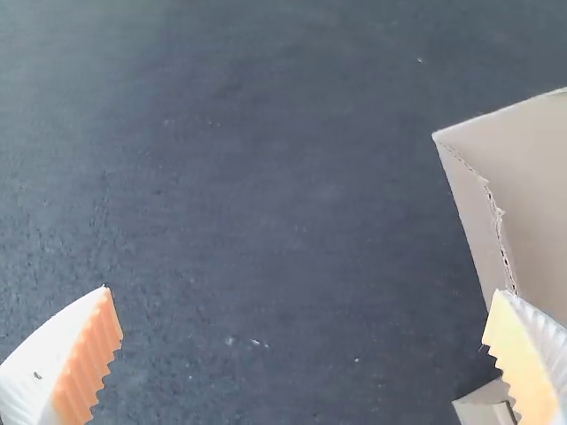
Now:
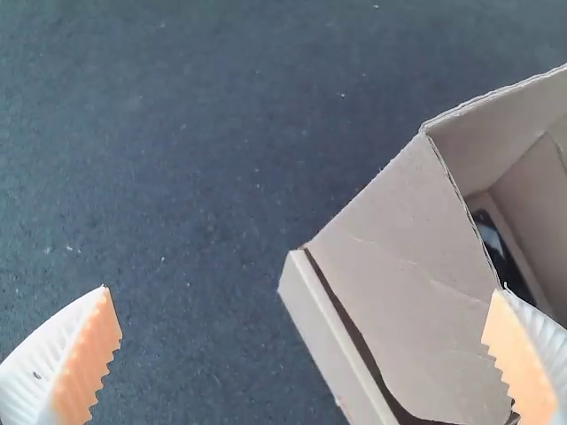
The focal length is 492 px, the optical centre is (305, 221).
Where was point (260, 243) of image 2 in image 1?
[451, 346]
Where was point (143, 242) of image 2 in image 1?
[337, 341]
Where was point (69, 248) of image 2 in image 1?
[255, 341]
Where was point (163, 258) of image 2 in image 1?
[357, 359]
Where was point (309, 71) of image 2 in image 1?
hidden
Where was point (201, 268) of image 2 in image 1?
[394, 369]
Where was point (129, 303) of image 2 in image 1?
[318, 399]
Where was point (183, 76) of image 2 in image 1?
[378, 169]
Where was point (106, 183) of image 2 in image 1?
[299, 278]
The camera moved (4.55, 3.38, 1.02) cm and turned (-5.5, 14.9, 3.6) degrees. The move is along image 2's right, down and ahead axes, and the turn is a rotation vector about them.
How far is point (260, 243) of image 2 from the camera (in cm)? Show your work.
Same point in image 1: (451, 346)
Lens distortion: too large to triangulate
Depth ≈ 30.0 cm
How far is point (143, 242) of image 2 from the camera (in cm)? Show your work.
Same point in image 1: (337, 341)
Lens distortion: too large to triangulate
Depth ≈ 28.7 cm
